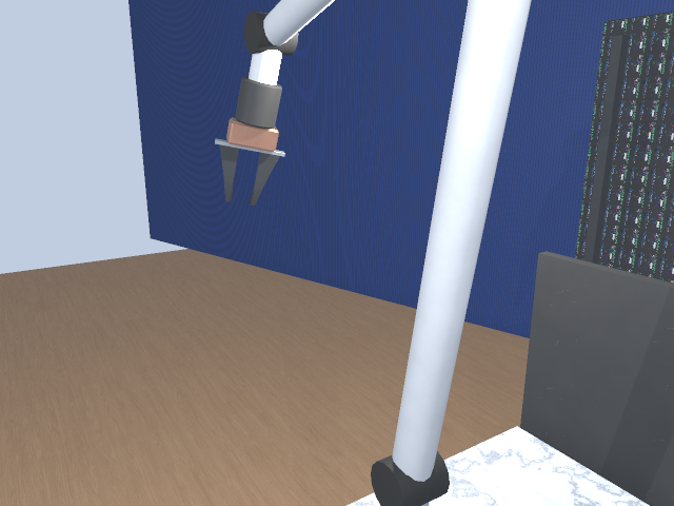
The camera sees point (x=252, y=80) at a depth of 31.4 inches.
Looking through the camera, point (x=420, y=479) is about 21.4 inches away.
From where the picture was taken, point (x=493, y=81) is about 15.3 inches away.
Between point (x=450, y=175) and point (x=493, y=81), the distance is 3.1 inches.
